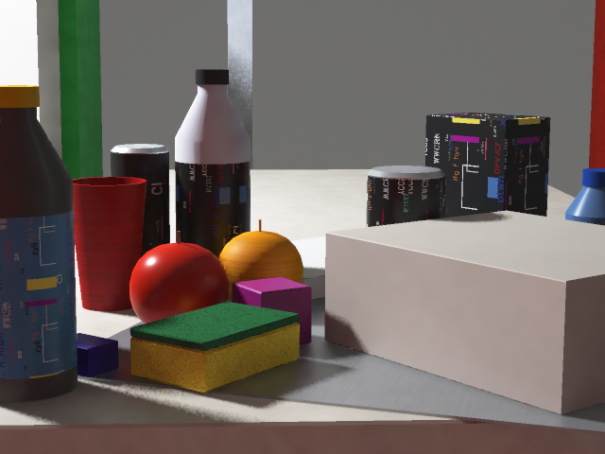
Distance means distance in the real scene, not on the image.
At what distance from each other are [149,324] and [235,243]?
19.2 centimetres

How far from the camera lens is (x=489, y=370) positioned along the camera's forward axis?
0.80 meters

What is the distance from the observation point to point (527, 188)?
3.622ft

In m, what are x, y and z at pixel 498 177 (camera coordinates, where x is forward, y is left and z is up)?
(1.082, -0.175, 0.044)

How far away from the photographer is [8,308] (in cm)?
76.6

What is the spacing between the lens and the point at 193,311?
87.9cm

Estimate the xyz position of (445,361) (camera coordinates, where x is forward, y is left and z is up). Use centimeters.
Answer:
(83.1, -9.8, -9.2)

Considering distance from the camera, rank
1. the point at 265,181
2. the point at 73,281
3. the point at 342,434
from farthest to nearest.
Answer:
the point at 265,181 → the point at 73,281 → the point at 342,434

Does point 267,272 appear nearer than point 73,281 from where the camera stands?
No

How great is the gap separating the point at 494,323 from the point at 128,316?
1.173ft

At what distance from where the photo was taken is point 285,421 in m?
0.74

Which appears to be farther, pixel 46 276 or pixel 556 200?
pixel 556 200

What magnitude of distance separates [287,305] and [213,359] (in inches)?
4.99

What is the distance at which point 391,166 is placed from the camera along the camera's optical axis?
1.04 metres

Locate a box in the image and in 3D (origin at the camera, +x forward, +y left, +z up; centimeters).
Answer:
(477, 303), at (80.1, -11.6, -5.0)

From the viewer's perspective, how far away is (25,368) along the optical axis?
0.77 meters

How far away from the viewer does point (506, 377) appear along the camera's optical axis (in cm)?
78.7

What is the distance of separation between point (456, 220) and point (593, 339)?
239 millimetres

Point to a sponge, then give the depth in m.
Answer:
(214,345), 0.797 m
